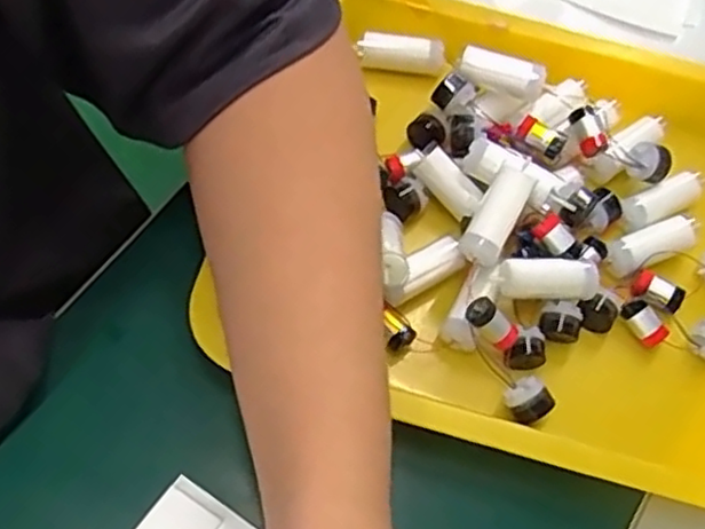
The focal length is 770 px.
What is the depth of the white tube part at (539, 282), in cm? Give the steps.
Endpoints: (492, 279), (600, 281)
True size ≈ 5.5 cm
Size in pixels = √((600 − 492)² + (281 − 279)²) = 108 px
Depth = focal length × true size / size in pixels = 770 × 5.5 / 108 = 39.2 cm
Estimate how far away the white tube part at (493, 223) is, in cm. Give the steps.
Endpoints: (521, 169), (473, 264)
True size ≈ 5.3 cm
Size in pixels = √((521 − 473)² + (264 − 169)²) = 106 px
Depth = focal length × true size / size in pixels = 770 × 5.3 / 106 = 38.5 cm
